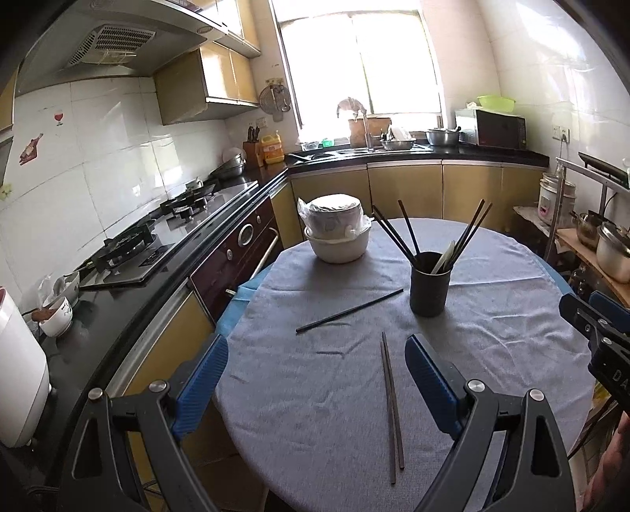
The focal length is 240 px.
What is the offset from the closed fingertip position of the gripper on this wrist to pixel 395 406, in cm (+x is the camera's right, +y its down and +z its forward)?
(11.5, 16.0, 16.5)

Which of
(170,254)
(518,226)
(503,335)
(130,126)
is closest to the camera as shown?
(503,335)

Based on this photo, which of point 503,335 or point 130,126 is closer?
point 503,335

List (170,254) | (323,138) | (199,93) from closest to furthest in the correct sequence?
(170,254) < (199,93) < (323,138)

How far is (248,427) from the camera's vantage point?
0.31m

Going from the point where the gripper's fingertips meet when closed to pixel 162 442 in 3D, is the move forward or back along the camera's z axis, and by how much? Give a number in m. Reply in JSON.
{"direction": "back", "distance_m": 0.084}

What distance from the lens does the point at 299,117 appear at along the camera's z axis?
1.58 m

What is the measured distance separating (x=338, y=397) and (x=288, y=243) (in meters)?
0.91

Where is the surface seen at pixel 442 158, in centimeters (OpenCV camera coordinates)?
(69.6, -60.8, 108.5)

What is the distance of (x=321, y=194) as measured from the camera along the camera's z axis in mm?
1301

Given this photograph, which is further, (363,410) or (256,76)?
(256,76)

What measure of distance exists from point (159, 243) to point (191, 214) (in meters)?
0.15

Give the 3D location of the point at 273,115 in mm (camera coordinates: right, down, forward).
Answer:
(-313, -1167, 1542)

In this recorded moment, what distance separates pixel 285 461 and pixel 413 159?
1341 mm

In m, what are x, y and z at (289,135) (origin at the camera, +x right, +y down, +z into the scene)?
(-0.195, -1.025, 1.626)

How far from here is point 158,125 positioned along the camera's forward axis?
0.92 metres

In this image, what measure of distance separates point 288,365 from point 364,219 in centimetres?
42.4

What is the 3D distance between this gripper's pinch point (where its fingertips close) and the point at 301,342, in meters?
0.33

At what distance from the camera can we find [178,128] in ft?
3.53

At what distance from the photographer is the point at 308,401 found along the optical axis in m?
0.34

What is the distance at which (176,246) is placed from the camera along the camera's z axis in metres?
0.51

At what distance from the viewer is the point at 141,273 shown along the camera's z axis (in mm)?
423

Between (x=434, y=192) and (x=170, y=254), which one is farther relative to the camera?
(x=434, y=192)

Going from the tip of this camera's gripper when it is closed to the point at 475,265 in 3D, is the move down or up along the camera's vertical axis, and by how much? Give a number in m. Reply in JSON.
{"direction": "up", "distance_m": 0.047}

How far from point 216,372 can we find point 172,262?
1.486 ft

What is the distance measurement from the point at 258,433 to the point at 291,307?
0.29 meters

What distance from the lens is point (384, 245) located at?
691 millimetres
